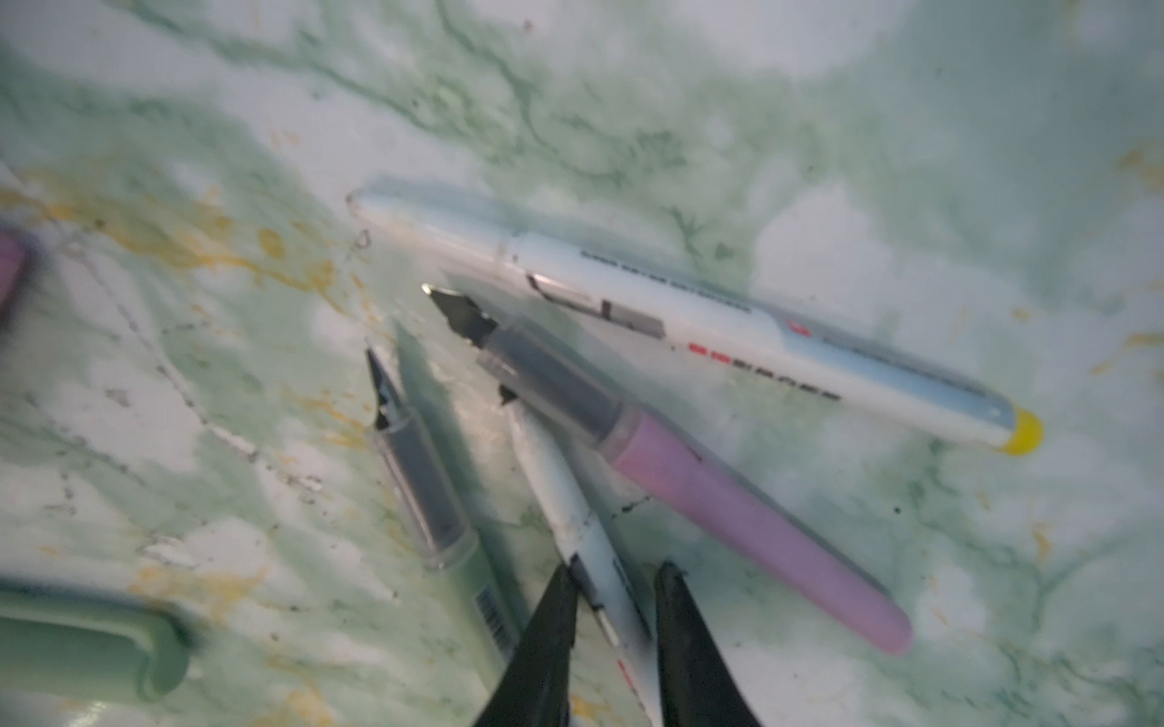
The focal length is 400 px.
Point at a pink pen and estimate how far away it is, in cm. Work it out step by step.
Location: (656, 460)
Endpoints: (424, 286), (909, 647)
Apparent size = sqrt((909 - 424)^2 + (647 - 286)^2) = 605 px
Actual size: about 13.1 cm
Distance from the camera = focal length * actual size / apparent size = 400 * 13.1 / 605 = 8.7 cm
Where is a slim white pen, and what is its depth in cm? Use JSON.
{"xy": [579, 536], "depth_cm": 8.5}
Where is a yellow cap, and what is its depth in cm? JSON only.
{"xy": [1028, 428], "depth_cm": 7.8}
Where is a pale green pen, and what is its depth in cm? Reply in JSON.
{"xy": [446, 538], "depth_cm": 8.4}
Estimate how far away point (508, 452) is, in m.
0.088
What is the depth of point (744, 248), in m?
0.075
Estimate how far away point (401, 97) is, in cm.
6.9
